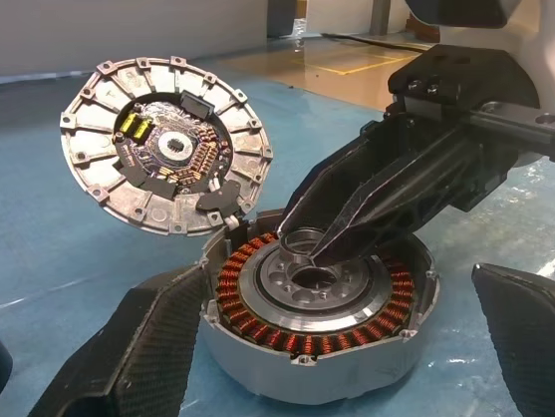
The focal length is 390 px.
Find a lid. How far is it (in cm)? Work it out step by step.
Location: (165, 145)
Endpoints: (75, 98), (258, 195)
Size in the image = sqrt((258 - 75)**2 + (195 - 98)**2) = 207 px
Real size ~ 8.8 cm
Distance = focal length * real size / size in the image = 390 * 8.8 / 207 = 16.6 cm
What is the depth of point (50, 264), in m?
0.202
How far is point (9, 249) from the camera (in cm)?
21.3
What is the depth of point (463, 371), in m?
0.148
